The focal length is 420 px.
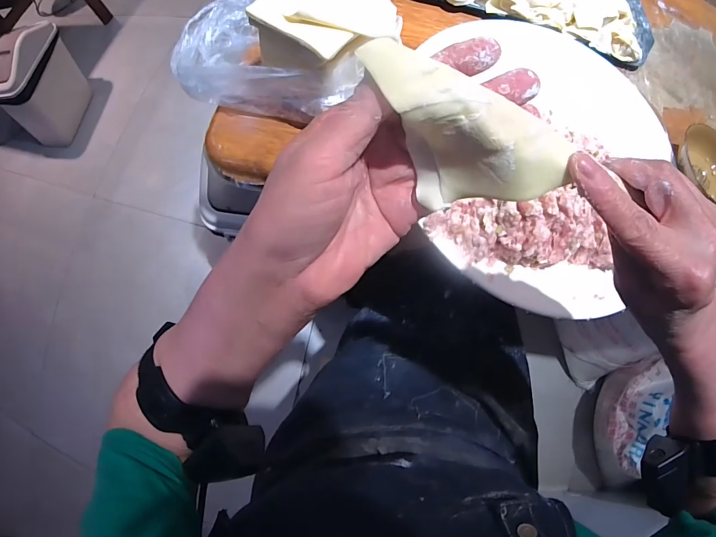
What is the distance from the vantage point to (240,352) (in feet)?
0.687

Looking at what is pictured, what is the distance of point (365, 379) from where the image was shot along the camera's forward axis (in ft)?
1.554

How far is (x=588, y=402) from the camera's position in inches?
40.18

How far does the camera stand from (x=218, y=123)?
38.6 cm

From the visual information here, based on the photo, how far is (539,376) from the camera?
107.5 centimetres

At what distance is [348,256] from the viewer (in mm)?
190

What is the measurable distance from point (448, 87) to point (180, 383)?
0.680ft

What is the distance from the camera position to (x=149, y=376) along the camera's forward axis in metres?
0.233

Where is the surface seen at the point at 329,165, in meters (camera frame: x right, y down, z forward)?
(-0.011, -0.038, 0.154)

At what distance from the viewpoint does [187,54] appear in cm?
40.5

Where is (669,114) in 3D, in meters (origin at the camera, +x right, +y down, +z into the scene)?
(0.440, -0.210, 0.440)

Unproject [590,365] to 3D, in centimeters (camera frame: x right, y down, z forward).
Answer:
(61.2, 27.3, 97.5)

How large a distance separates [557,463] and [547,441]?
0.076 metres

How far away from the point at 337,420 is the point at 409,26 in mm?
450

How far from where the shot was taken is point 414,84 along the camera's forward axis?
0.143m
